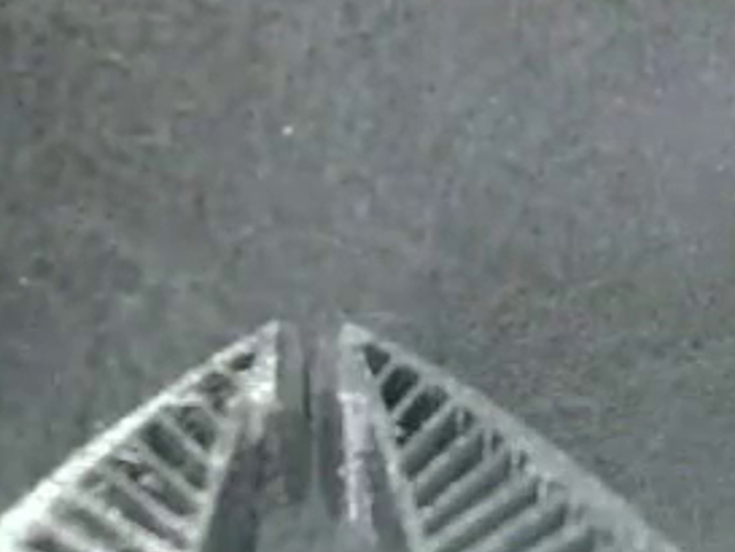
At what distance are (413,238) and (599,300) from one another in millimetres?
27

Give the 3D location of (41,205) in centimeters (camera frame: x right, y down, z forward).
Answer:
(-4.1, -0.9, 15.6)

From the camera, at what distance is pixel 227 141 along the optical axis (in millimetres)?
159

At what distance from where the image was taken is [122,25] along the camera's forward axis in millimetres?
156

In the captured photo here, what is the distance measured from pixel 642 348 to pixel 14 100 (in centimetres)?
8.9

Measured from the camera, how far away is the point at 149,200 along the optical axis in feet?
0.52

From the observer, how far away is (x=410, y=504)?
0.350ft

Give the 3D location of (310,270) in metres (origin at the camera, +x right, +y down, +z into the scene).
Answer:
(-0.007, -0.001, 0.161)

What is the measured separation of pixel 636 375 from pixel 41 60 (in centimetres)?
8.9

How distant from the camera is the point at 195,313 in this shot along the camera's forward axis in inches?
6.27

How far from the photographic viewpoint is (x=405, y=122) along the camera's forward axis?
6.36 inches

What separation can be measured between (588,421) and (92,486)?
0.08 m

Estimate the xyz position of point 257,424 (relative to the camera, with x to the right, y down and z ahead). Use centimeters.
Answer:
(-1.0, 1.4, 11.7)

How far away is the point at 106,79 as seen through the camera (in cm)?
15.6

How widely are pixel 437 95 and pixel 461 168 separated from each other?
0.01 metres

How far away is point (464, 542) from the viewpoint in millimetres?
102

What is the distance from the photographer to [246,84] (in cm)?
15.9
